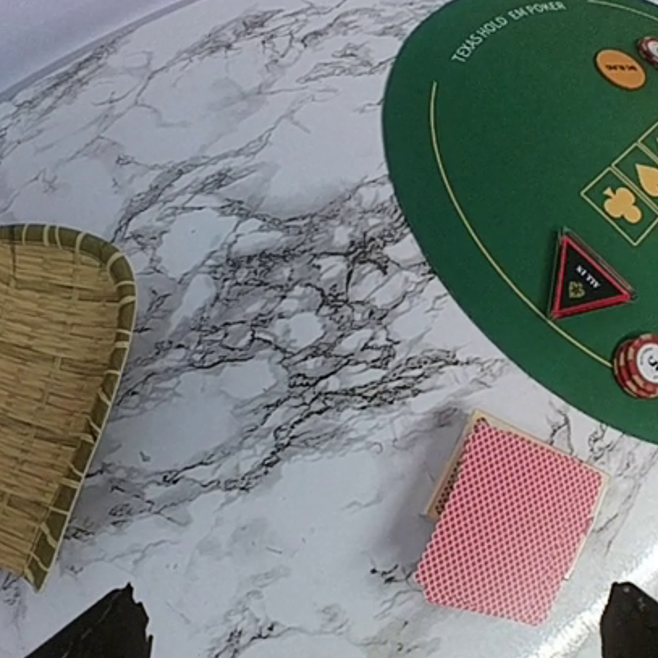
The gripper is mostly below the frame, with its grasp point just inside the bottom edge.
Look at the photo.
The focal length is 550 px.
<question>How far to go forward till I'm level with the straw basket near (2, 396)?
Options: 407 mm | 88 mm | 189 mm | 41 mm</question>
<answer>189 mm</answer>
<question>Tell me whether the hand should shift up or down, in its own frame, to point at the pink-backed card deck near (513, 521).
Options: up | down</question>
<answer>down</answer>
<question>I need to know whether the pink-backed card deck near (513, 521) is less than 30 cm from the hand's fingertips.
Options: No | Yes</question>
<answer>Yes</answer>
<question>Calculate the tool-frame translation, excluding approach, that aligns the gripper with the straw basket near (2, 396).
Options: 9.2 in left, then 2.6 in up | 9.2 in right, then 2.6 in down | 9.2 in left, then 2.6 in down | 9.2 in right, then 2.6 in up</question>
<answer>9.2 in left, then 2.6 in down</answer>
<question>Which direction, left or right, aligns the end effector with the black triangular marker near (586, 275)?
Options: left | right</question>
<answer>right</answer>
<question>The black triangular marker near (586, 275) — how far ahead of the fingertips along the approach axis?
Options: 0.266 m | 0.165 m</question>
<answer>0.266 m</answer>
